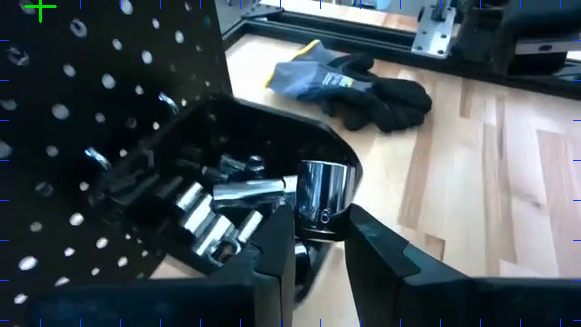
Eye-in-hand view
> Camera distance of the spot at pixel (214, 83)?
It's about 216 millimetres away.
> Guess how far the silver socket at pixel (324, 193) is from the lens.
The depth is 98 millimetres.
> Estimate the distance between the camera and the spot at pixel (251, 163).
I'd estimate 186 millimetres.
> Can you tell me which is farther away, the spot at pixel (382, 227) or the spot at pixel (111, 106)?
The spot at pixel (111, 106) is more distant.
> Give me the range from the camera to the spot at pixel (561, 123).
Approximately 354 millimetres.
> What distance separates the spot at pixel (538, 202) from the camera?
Approximately 281 millimetres.
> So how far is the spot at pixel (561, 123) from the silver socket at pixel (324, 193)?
My estimate is 412 millimetres.
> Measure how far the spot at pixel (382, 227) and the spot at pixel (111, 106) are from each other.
142 millimetres or so.
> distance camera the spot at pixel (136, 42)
Around 148 millimetres.
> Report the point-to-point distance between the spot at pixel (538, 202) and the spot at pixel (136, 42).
About 358 millimetres, straight-line.
